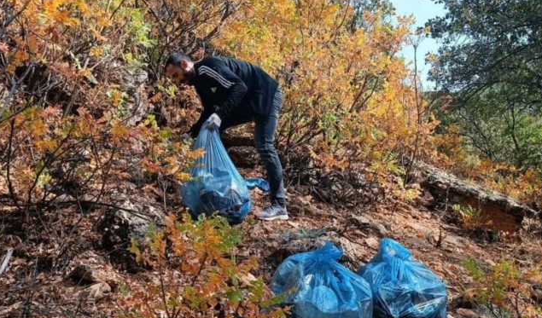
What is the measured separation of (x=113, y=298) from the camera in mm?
2305

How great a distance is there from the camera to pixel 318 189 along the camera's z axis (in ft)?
16.1

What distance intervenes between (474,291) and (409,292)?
0.30 metres

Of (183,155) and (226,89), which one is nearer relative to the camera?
(183,155)

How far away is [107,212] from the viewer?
2.90 m

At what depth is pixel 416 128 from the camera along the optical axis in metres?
4.86

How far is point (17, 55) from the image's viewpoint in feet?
6.16

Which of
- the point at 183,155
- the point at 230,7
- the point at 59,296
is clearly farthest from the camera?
the point at 230,7

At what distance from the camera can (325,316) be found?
2083 mm

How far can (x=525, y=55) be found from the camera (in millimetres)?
9578

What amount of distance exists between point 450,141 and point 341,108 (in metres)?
3.89

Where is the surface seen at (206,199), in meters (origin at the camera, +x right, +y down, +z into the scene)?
(-0.43, 0.27, 3.20)

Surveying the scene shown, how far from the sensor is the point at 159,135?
8.01 ft

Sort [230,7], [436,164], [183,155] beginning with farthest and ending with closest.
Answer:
[436,164], [230,7], [183,155]

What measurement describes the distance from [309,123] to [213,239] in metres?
3.30

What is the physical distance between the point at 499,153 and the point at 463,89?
3168 millimetres

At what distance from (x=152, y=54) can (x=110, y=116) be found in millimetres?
2351

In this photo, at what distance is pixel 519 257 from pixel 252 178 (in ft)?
8.25

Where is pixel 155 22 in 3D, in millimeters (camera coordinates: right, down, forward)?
(-1159, -1374, 4795)

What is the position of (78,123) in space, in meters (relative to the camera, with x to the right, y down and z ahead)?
(-0.98, -0.18, 2.44)

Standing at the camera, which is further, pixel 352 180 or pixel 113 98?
pixel 352 180

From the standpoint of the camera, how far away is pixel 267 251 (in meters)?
3.07

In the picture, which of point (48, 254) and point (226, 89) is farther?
point (226, 89)
